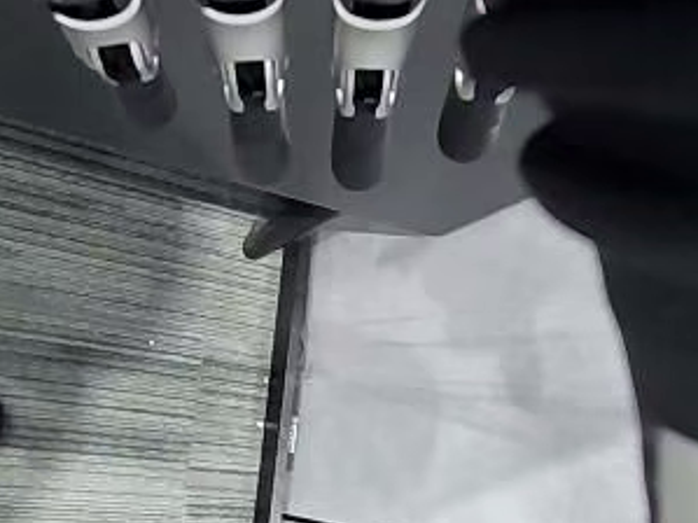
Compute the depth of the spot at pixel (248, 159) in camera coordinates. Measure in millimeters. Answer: From the viewpoint of this photo, the spot at pixel (248, 159) is 182 mm away.
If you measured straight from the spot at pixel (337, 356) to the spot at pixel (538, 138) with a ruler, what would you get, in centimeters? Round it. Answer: Between the spot at pixel (337, 356) and the spot at pixel (538, 138), the distance is 62 cm.
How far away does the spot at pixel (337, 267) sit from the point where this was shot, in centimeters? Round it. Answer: The depth of the spot at pixel (337, 267) is 72 cm.
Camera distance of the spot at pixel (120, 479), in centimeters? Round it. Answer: In camera coordinates, the spot at pixel (120, 479) has a depth of 65 cm.
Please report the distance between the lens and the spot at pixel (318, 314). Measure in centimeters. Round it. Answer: The z-distance from the camera to the spot at pixel (318, 314) is 73 cm.
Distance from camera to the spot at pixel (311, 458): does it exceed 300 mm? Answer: yes
